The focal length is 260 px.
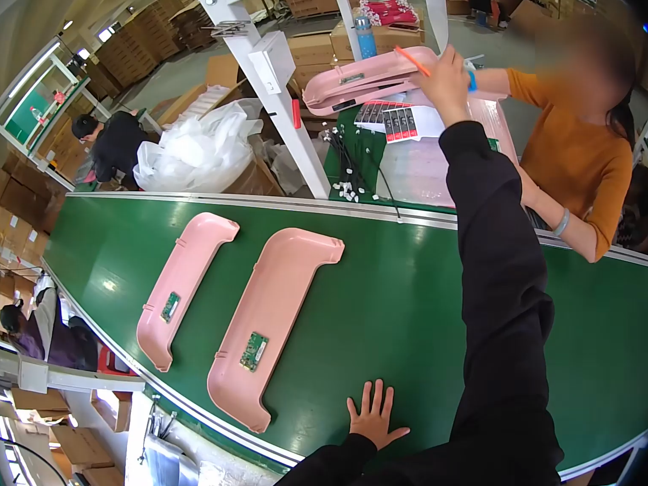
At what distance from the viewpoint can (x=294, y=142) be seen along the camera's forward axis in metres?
0.510

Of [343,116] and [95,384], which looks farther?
[343,116]

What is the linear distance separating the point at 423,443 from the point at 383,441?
0.083 meters

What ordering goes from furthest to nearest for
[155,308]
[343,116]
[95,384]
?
[343,116] → [155,308] → [95,384]

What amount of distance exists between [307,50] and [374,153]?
1338mm

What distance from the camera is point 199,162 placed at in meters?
1.192

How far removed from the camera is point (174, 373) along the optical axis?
579 mm

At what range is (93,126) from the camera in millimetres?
1057

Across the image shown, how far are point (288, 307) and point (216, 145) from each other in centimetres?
99.9

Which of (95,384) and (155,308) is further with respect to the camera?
(155,308)

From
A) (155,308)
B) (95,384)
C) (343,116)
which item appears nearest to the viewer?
(95,384)

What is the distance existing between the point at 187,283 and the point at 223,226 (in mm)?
203

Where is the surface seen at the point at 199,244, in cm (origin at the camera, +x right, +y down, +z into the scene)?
(-37.2, 0.4, 72.4)

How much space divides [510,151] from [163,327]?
1156 mm

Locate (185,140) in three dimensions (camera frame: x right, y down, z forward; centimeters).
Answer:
(-69.1, -51.8, 111.0)

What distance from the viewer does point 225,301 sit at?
2.093 ft

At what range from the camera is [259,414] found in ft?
1.585

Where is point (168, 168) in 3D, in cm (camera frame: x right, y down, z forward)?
(-80.7, -39.1, 115.0)

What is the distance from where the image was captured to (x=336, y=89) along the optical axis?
2.691 feet

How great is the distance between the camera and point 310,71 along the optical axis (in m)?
1.688

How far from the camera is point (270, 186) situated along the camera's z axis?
1.417m

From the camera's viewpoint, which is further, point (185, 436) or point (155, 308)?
point (155, 308)

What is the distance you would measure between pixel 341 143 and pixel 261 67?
460 millimetres
